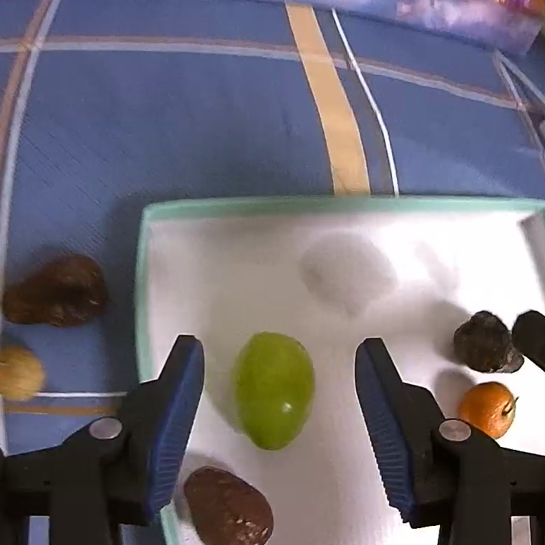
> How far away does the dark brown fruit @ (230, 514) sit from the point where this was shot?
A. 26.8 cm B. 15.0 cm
B
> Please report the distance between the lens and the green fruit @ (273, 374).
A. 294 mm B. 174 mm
B
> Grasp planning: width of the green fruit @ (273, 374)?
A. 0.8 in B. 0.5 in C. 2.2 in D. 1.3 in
D
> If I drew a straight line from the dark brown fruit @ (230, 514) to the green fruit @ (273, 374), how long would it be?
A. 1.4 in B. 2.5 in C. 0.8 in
B
